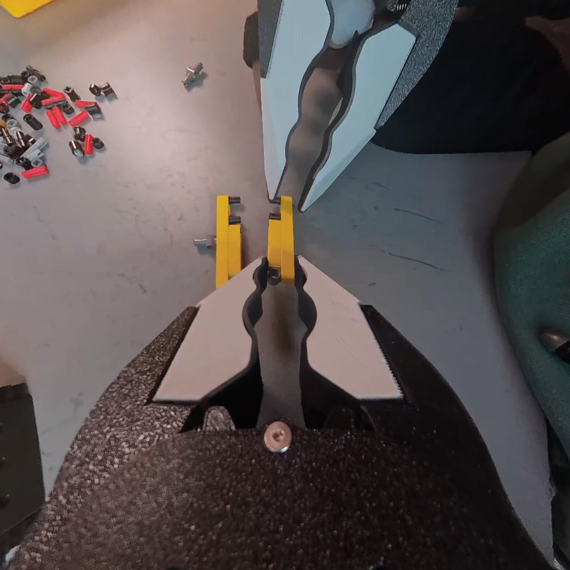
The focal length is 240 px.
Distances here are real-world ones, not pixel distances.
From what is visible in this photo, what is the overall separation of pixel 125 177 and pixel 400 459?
0.227 meters

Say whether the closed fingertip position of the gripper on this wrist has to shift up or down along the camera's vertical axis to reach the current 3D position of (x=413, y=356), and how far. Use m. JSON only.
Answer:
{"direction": "down", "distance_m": 0.037}

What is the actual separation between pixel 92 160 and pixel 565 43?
42.8cm

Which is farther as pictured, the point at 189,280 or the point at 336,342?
the point at 189,280

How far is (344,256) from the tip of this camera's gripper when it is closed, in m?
0.046

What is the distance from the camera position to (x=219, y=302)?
0.321 feet

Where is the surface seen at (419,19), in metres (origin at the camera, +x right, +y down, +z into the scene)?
(0.065, -0.128, 0.115)

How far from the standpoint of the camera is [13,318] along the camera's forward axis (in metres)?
0.150

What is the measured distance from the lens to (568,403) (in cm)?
12.5

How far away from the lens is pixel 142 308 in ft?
0.509

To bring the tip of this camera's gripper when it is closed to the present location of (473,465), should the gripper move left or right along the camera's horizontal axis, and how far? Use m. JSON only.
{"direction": "right", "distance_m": 0.040}

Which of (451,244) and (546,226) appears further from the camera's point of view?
(451,244)

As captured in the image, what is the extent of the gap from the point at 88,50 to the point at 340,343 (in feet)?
1.065

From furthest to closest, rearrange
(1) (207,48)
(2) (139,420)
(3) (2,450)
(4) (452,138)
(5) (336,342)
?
(1) (207,48), (4) (452,138), (3) (2,450), (5) (336,342), (2) (139,420)

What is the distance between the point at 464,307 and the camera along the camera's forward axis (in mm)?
162

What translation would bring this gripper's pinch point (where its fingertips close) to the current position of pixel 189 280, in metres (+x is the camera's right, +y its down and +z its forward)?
(-0.064, 0.011, 0.009)

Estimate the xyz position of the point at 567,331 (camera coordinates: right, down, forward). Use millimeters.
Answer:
(148, 25, 125)

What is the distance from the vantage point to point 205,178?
0.598 feet

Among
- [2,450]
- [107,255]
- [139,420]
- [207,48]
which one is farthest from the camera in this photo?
[207,48]

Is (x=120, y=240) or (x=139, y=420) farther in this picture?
(x=120, y=240)

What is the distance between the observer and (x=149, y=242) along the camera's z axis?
0.167m

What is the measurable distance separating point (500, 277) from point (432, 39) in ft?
0.459

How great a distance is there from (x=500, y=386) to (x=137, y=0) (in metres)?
0.443

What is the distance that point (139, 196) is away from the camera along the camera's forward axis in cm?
17.6

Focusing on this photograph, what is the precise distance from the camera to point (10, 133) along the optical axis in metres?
0.182

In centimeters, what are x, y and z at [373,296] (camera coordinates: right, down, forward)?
(6.0, 0.8, 16.3)

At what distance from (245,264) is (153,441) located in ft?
0.399
